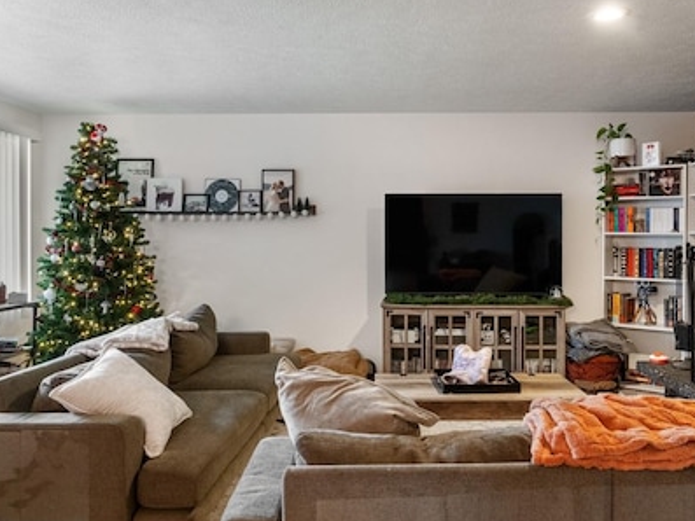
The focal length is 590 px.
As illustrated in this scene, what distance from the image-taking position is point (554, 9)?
118 inches

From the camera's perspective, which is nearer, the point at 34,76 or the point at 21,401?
the point at 21,401

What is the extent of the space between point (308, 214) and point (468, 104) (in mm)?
1763

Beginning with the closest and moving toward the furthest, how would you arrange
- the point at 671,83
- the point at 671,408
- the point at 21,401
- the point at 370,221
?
the point at 671,408 < the point at 21,401 < the point at 671,83 < the point at 370,221

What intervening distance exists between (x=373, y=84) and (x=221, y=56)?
123 centimetres

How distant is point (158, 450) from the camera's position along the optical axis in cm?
257

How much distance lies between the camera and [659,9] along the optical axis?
2972 mm

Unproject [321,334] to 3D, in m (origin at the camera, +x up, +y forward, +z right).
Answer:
(-0.70, 5.69, -0.24)

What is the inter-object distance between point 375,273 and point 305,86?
6.20 feet

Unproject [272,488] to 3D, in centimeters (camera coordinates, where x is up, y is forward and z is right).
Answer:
(-68, 182, -22)

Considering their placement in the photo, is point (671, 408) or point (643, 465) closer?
point (643, 465)

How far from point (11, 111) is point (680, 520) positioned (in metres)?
5.75

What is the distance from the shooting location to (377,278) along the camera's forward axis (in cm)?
565

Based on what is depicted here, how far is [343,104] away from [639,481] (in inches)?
168

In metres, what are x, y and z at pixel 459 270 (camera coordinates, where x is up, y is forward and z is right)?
(-0.08, 5.30, 1.01)

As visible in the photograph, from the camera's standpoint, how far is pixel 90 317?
4862mm

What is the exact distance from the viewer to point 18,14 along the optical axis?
3245mm

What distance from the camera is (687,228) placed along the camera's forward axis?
15.5ft

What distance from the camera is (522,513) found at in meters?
1.56

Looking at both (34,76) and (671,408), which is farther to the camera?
(34,76)

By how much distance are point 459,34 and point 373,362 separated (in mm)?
3167

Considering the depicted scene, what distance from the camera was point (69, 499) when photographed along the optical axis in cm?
242

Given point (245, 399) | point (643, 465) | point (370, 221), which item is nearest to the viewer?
point (643, 465)
